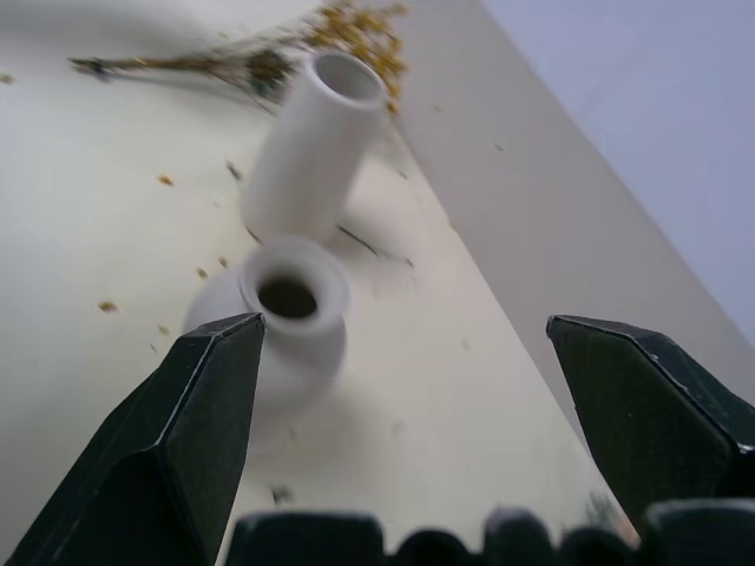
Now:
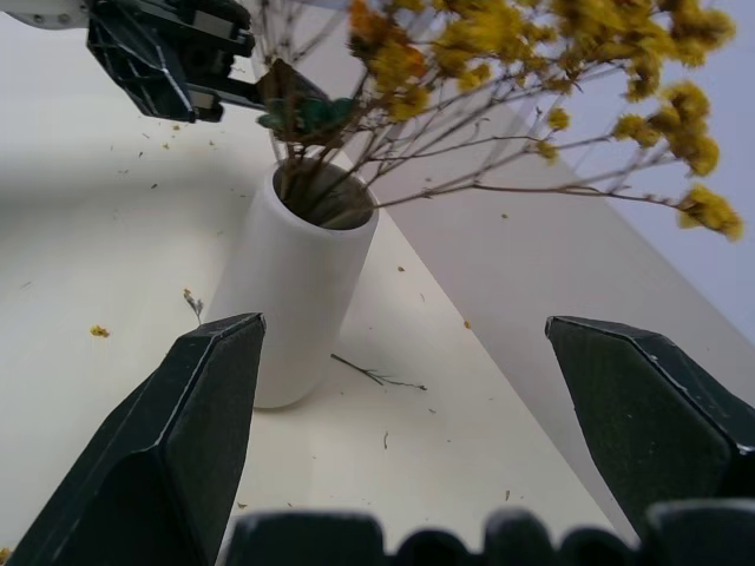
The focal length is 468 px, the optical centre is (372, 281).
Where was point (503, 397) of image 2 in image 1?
[477, 292]
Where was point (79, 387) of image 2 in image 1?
[148, 220]
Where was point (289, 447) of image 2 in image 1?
hidden
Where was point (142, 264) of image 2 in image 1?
[195, 141]
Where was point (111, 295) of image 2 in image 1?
[171, 160]
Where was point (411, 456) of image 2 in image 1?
[394, 316]
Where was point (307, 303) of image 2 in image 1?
[326, 166]
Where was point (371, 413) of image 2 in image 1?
[366, 280]
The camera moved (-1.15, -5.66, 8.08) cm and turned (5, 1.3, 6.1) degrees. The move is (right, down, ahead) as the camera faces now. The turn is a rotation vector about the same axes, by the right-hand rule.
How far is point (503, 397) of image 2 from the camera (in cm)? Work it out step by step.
Match in image 1: (477, 292)
Lens distortion: small
With the camera's turn undone = (477, 292) rotated by (-5, -1.3, -6.1) degrees = (469, 322)
Shift in y = 322 - 397 = -75 px
Pixels from centre = 322 - 281 = 41 px
Depth = (focal length * move down - pixels from centre * move ahead) / shift = (468 * (-5.66) - 41 * 8.08) / (-75) = (-2648.88 - 331.28) / (-75) = -2980.16 / (-75) = 39.7 cm
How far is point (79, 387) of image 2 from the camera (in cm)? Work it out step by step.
Match in image 1: (148, 220)
Lens distortion: small
With the camera's turn undone = (148, 220) rotated by (-5, -1.3, -6.1) degrees = (133, 285)
Shift in y = 285 - 387 = -102 px
Pixels from centre = 285 - 281 = 4 px
Depth = (focal length * move down - pixels from centre * move ahead) / shift = (468 * (-5.66) - 4 * 8.08) / (-102) = (-2648.88 - 32.32) / (-102) = -2681.2 / (-102) = 26.3 cm
